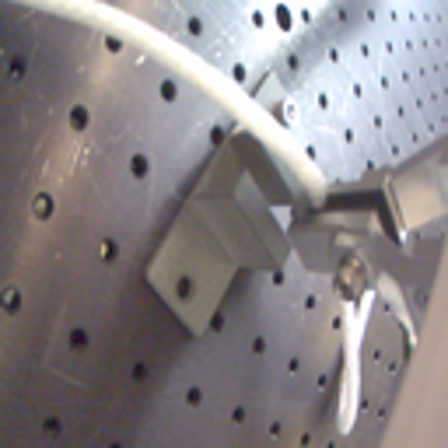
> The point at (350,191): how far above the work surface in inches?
It's 2 in up.
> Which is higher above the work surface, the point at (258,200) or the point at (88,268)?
It's the point at (258,200).
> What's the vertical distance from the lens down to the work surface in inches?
It's 5 in up.
